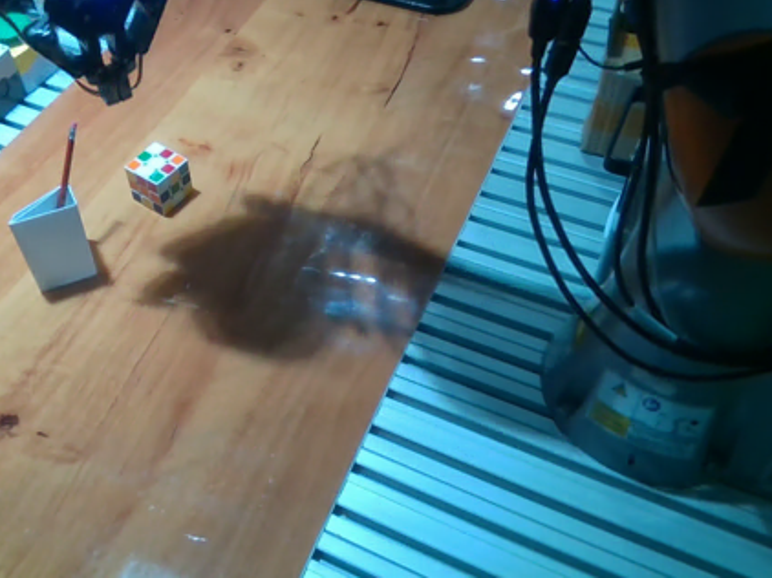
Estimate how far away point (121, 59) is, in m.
0.79
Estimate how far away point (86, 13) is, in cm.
73.7
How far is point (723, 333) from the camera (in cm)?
65.3
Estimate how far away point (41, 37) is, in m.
0.74
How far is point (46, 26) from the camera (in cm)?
73.7
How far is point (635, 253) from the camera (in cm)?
69.4
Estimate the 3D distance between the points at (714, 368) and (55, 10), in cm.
61.9
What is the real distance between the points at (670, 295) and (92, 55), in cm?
53.5
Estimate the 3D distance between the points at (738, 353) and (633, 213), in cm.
13.8
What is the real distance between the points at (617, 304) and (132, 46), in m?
0.49
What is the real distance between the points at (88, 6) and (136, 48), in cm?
6.5
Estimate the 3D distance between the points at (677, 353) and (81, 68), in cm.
56.8
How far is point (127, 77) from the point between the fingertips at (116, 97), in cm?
2.7
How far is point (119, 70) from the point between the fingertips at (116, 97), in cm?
3.8
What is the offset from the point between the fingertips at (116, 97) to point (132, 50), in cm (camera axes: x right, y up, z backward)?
2.3, 3.9, 3.4
